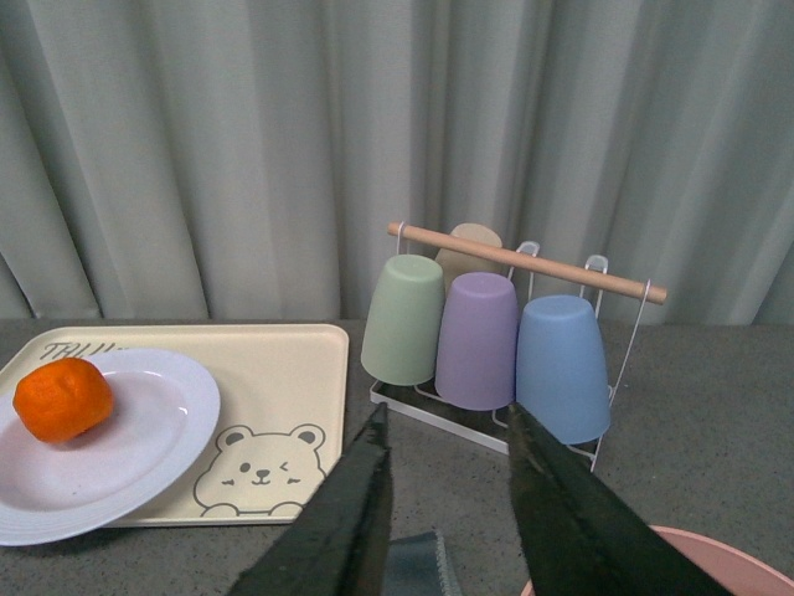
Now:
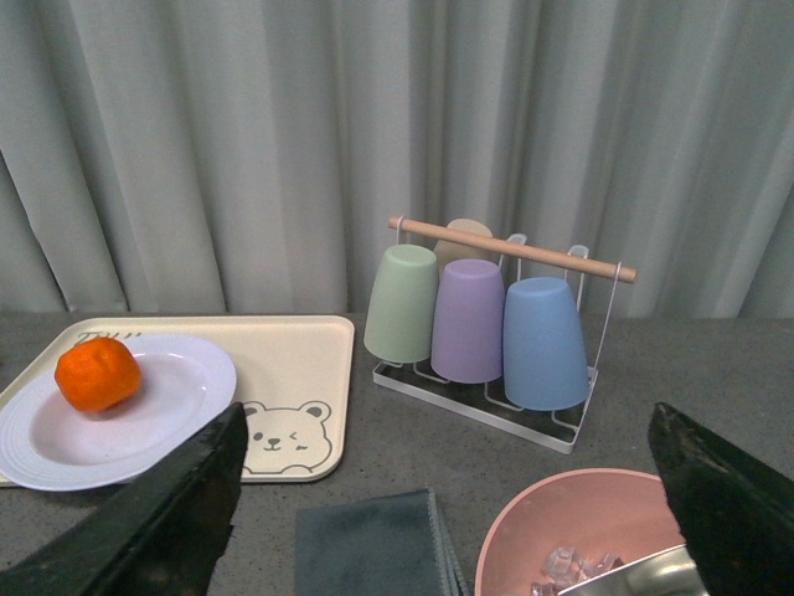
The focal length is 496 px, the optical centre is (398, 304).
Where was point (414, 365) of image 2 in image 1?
[416, 386]
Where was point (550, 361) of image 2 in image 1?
[570, 391]
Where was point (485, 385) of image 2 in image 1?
[494, 409]
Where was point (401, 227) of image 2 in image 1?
[402, 235]
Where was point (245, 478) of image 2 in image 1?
[230, 520]
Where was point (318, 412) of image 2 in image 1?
[311, 438]
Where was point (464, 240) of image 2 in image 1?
[473, 251]
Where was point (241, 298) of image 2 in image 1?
[224, 302]
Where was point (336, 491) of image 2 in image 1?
hidden
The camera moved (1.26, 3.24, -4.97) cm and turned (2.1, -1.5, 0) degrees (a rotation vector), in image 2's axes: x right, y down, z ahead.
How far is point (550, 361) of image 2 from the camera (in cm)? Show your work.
In image 1: (570, 391)
Lens distortion: small
Without the rotation = (570, 391) rotated by (-2.1, 1.5, 0) degrees = (586, 411)
Parallax in y = 411 - 361 = 50 px
Pixels from centre = 411 - 304 = 107 px
Depth = (focal length · move down - pixels from centre · move ahead) / parallax = (496 · 3.24 - 107 · (-4.97)) / 50 = (1607.04 - (-531.79)) / 50 = 2138.83 / 50 = 42.8 cm
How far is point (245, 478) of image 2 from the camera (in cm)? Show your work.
In image 1: (230, 520)
Lens distortion: small
Without the rotation = (230, 520) rotated by (-2.1, 1.5, 0) degrees = (242, 540)
Parallax in y = 540 - 478 = 62 px
Pixels from centre = 540 - 304 = 236 px
Depth = (focal length · move down - pixels from centre · move ahead) / parallax = (496 · 3.24 - 236 · (-4.97)) / 62 = (1607.04 - (-1172.92)) / 62 = 2779.96 / 62 = 44.8 cm
